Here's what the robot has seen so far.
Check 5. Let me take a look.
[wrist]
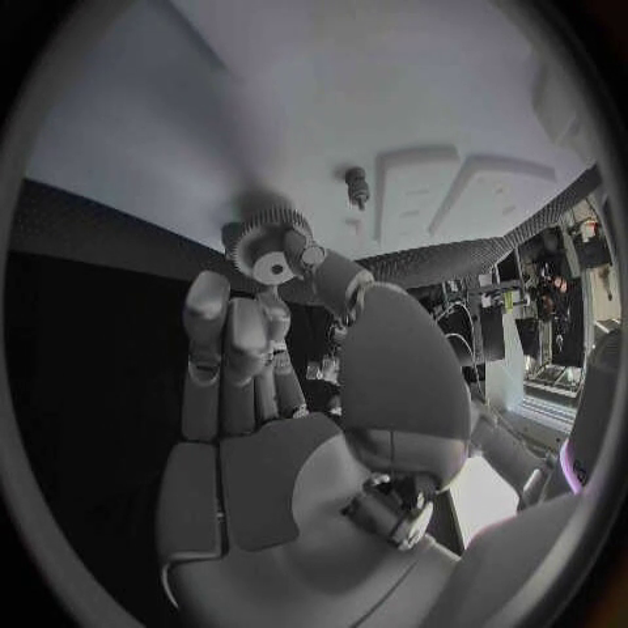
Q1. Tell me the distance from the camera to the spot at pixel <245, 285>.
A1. 12.1 in.

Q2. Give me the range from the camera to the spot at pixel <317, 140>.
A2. 3.0 in.

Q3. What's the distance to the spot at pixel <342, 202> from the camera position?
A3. 5.0 in.

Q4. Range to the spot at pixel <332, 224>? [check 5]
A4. 6.3 in.

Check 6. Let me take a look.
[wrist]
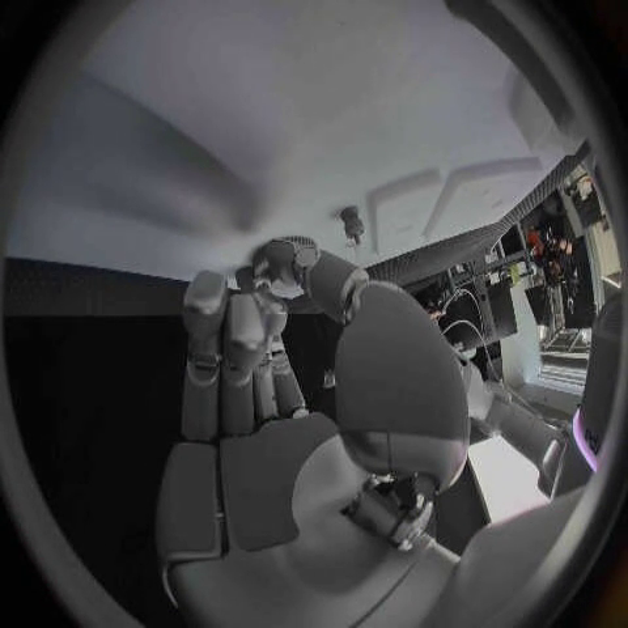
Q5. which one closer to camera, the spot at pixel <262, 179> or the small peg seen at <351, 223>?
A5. The spot at pixel <262, 179>.

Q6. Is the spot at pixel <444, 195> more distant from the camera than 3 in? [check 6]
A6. Yes.

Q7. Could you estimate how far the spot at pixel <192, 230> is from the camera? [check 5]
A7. 5.0 in.

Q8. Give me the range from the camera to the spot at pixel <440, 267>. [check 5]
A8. 13.8 in.

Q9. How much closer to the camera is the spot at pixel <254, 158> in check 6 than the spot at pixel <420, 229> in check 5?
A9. 3.9 in.

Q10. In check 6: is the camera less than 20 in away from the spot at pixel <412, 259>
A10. Yes.

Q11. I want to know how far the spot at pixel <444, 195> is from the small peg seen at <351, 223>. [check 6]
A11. 3.3 in.

